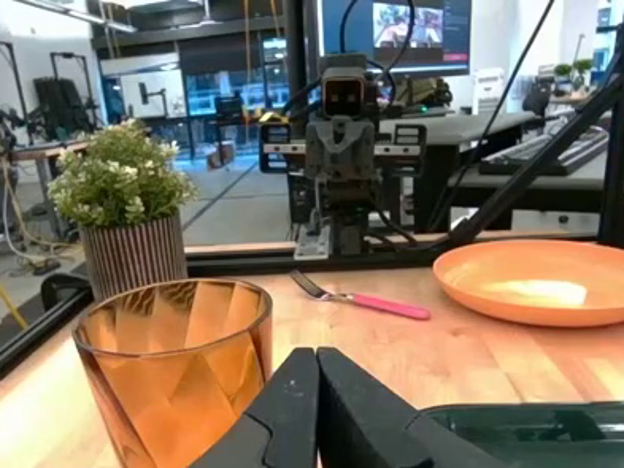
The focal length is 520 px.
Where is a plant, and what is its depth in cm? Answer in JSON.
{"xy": [118, 187], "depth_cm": 59.9}
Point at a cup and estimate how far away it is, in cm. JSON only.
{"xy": [199, 386], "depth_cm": 20.2}
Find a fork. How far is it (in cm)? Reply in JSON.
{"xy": [362, 300], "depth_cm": 62.2}
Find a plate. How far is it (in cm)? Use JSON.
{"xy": [539, 283], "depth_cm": 63.2}
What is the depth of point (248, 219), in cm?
459.8
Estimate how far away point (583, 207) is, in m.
0.881
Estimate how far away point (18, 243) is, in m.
4.393
